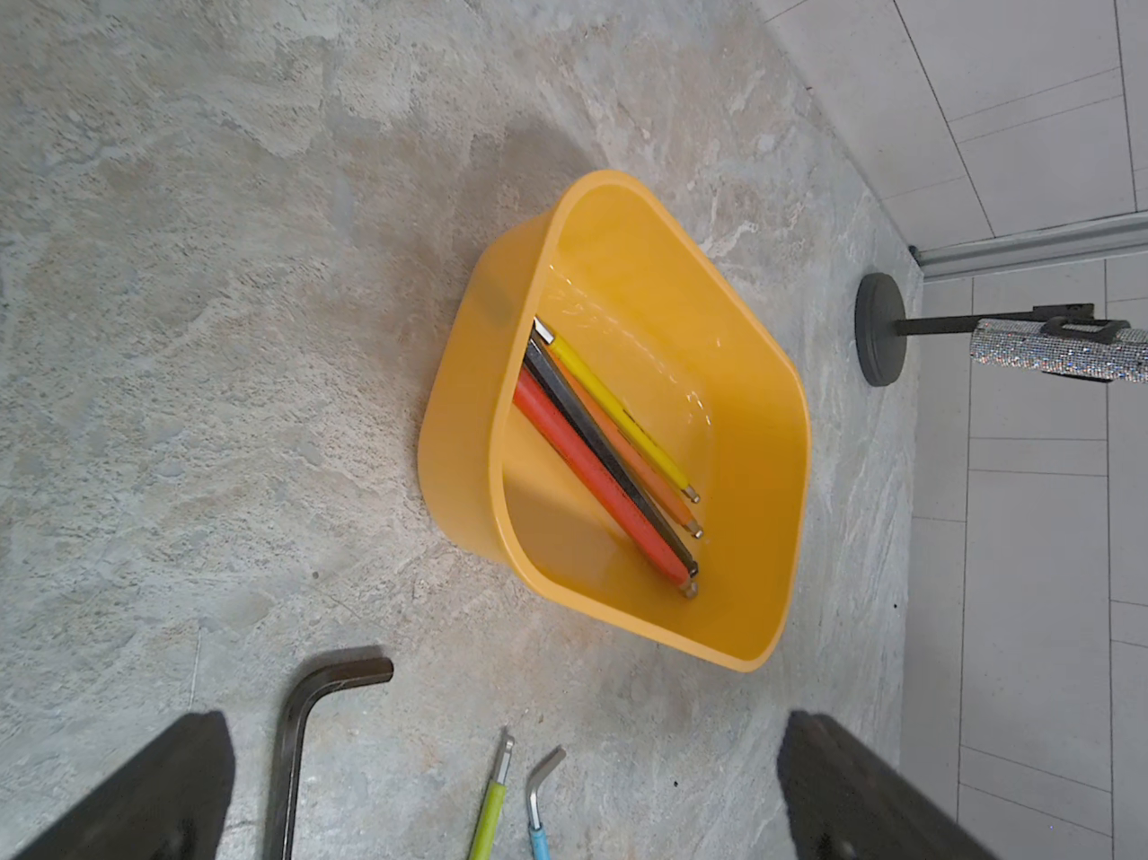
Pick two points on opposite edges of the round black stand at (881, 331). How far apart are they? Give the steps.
Physical size ≈ 10.9 cm
Edges: (881, 273), (881, 386)
Apparent size = 386 − 273 = 113 px
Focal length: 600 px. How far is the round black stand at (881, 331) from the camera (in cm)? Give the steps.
Distance = focal length × physical size / apparent size = 600 × 10.9 / 113 = 57.9 cm
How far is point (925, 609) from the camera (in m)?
0.70
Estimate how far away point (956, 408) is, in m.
0.73
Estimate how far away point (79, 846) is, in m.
0.06
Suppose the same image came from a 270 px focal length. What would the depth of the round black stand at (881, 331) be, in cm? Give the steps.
Distance = focal length × physical size / apparent size = 270 × 10.9 / 113 = 26.0 cm
